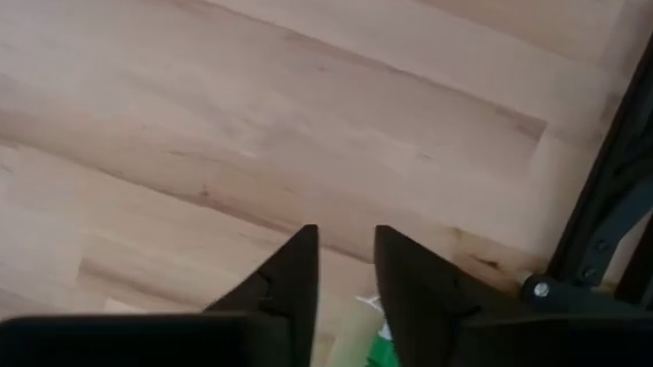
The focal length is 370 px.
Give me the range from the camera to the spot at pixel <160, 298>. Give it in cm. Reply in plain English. The range from the camera to the spot at pixel <160, 298> is 28.0 cm.
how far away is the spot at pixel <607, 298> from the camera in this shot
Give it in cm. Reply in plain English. The spot at pixel <607, 298> sits 25.9 cm from the camera.
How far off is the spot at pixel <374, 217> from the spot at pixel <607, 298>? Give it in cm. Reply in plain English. The spot at pixel <374, 217> lies at a distance from the spot at pixel <607, 298> of about 16.8 cm.
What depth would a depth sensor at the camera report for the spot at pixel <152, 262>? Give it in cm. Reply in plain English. The distance from the camera to the spot at pixel <152, 262> comes out to 27.6 cm.
